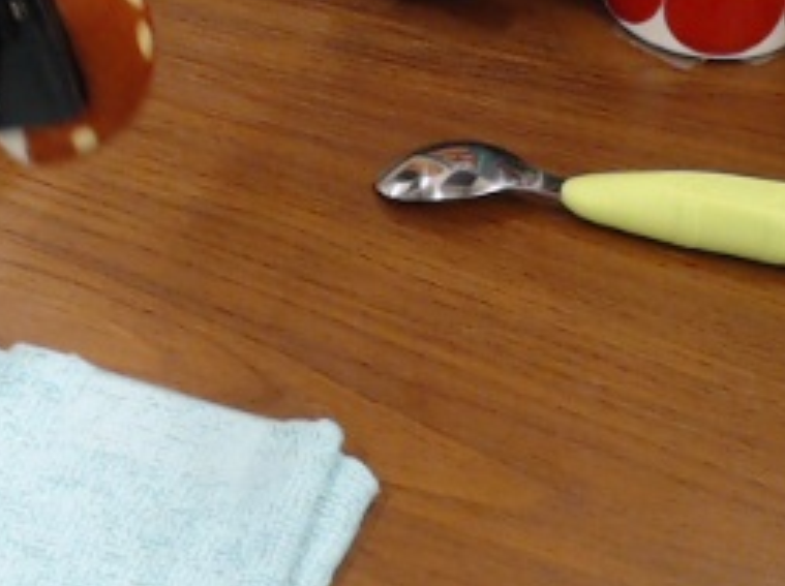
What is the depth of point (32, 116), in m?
0.438
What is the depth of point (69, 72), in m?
0.421
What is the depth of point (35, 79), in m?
0.429
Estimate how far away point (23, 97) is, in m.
0.433
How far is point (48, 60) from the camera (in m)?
0.414
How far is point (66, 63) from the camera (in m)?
0.419
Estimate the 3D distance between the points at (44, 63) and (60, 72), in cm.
0.5
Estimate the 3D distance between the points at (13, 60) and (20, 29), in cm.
1.9
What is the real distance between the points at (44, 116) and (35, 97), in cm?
0.6
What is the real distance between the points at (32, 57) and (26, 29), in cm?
0.8
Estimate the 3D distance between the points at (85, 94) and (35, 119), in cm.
1.4
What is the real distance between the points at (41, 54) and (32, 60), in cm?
1.4
